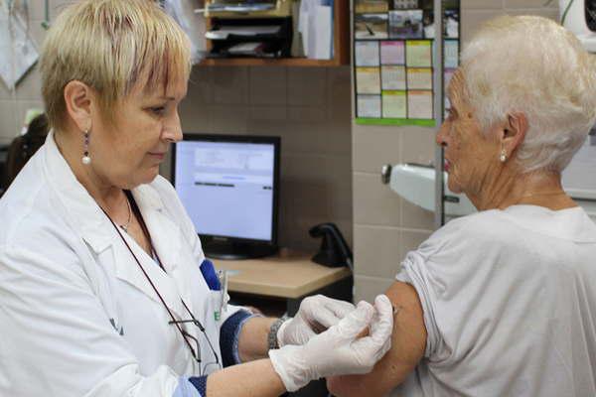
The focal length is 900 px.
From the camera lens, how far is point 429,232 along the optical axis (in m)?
3.09

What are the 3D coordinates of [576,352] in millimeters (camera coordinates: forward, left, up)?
(1519, -468, -260)

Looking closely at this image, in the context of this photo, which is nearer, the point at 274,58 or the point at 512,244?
the point at 512,244

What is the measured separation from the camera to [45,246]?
1.49 meters

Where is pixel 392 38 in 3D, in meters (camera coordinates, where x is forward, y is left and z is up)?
(3.07, -0.32, 0.55)

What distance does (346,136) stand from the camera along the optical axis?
11.5 ft

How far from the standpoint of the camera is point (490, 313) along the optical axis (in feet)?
4.94

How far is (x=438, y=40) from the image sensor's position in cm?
218

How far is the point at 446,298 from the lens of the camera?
1.54m

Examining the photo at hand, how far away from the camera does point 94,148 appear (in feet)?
5.24

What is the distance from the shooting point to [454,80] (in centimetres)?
166

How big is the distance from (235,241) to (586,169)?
1.57 metres

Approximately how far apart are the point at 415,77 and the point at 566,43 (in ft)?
5.12

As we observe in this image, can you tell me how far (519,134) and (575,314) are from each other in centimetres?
32

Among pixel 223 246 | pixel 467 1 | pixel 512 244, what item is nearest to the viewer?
pixel 512 244

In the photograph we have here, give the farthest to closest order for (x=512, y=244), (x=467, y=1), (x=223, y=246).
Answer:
(x=223, y=246) > (x=467, y=1) > (x=512, y=244)

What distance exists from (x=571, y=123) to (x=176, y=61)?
0.69 m

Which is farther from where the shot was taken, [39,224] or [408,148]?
[408,148]

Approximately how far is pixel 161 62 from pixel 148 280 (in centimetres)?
40

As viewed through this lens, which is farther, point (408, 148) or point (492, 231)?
point (408, 148)

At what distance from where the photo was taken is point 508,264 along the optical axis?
150cm

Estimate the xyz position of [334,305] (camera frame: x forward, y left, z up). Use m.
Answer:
(1.78, -0.07, -0.21)

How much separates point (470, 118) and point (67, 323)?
30.5 inches
